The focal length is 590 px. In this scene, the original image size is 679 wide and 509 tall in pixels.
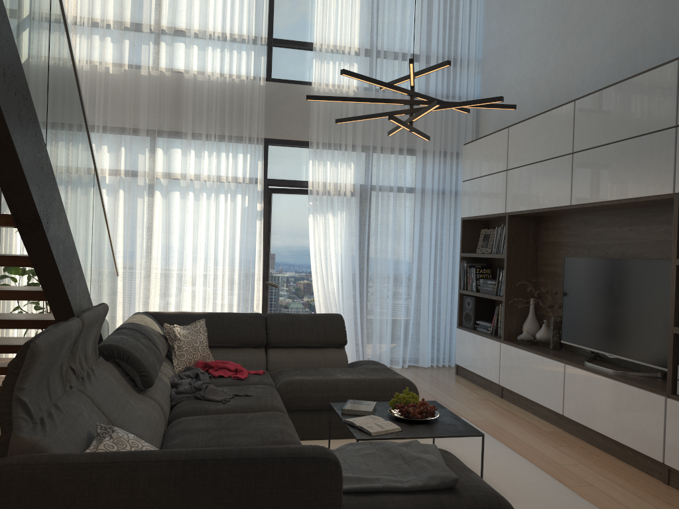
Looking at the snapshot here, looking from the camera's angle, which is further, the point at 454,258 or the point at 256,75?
the point at 454,258

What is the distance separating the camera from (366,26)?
6.50 metres

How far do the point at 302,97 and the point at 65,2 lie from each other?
251 centimetres

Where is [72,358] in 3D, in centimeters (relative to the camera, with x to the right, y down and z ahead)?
(-111, 43, 244)

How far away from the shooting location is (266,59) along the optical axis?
6440 mm

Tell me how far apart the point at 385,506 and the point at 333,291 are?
4203mm

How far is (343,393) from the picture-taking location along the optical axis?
156 inches

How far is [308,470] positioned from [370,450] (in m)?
0.74

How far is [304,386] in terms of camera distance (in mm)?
3926

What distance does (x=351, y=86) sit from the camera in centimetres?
636

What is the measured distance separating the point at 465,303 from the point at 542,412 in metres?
1.73

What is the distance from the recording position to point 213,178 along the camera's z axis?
623 centimetres

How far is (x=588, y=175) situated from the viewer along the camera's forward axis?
4.19m

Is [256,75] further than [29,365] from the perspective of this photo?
Yes

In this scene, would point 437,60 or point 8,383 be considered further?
point 437,60

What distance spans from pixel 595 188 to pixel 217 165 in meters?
3.68

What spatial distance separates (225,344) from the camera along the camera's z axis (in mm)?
4505

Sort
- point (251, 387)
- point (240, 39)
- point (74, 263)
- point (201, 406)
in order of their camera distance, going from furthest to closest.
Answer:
point (240, 39) > point (251, 387) > point (201, 406) > point (74, 263)

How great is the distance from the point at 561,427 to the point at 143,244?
4197 millimetres

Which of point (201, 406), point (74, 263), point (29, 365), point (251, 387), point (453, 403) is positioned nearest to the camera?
point (29, 365)

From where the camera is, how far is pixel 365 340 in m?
6.43

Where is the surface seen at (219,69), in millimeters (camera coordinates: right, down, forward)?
(-1246, -1913, 6090)

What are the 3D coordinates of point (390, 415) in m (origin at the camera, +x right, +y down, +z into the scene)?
(0.30, 0.94, 3.41)
